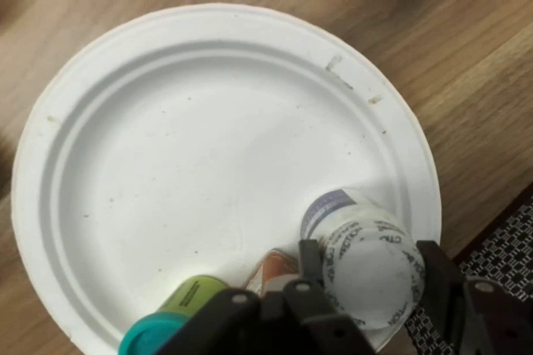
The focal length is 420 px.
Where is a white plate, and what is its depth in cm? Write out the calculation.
Location: (217, 114)
Endpoints: (18, 246), (390, 84)
Apparent size = √((390 - 18)² + (246 - 84)²) = 406 px
Actual size ≈ 20.4 cm
Depth = focal length × actual size / apparent size = 420 × 20.4 / 406 = 21.1 cm
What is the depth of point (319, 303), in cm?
11.7
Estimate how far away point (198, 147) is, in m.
0.222
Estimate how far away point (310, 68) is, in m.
0.197
